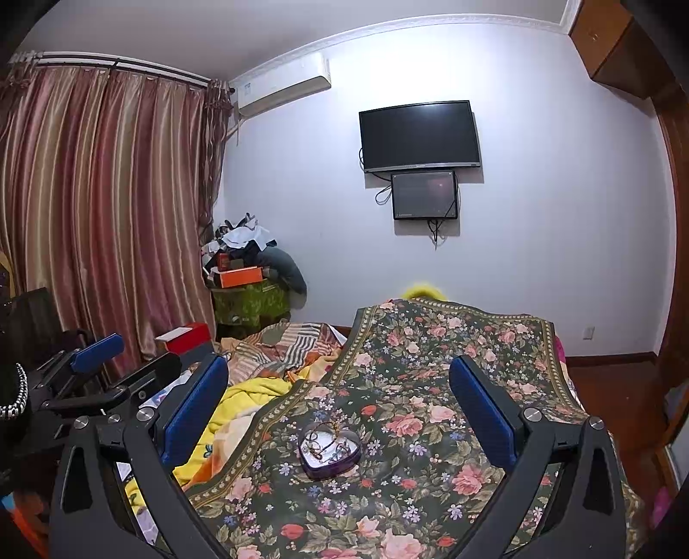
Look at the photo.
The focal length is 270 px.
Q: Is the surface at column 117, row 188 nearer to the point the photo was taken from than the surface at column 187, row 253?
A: yep
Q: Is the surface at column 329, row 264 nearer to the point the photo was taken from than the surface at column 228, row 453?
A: nope
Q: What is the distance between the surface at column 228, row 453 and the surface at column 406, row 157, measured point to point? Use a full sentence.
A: The 3D distance between the surface at column 228, row 453 and the surface at column 406, row 157 comes to 1.64 m.
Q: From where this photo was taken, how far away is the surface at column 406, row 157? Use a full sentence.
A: The distance between the lens and the surface at column 406, row 157 is 1.44 m.
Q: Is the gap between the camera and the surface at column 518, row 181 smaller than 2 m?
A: yep
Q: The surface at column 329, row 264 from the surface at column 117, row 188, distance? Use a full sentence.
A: From the surface at column 329, row 264 to the surface at column 117, row 188 it is 1.63 m.
